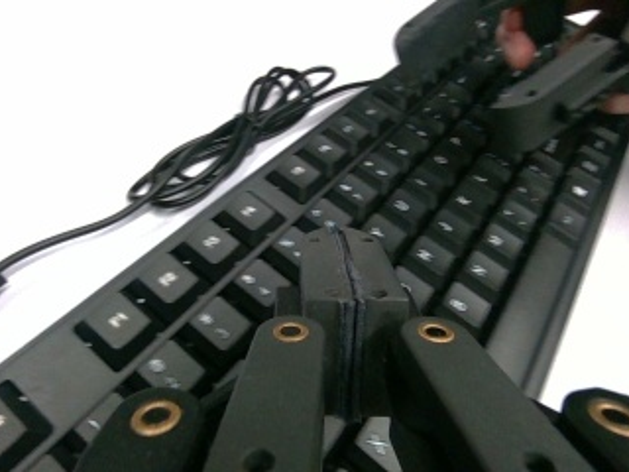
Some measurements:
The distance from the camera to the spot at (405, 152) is 192 millimeters.
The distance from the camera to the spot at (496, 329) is 149 millimeters.
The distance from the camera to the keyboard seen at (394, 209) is 169 millimeters.
